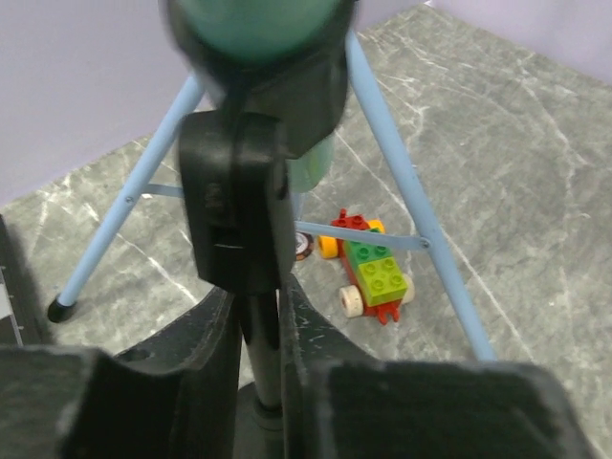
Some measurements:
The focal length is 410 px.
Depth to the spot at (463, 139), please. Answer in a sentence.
In camera coordinates, the spot at (463, 139) has a depth of 52.3 cm.
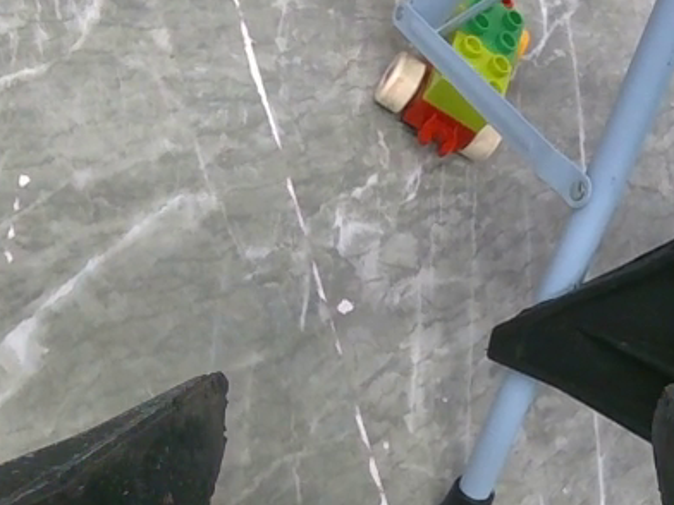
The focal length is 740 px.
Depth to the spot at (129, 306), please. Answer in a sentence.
In camera coordinates, the spot at (129, 306) has a depth of 28.7 cm.
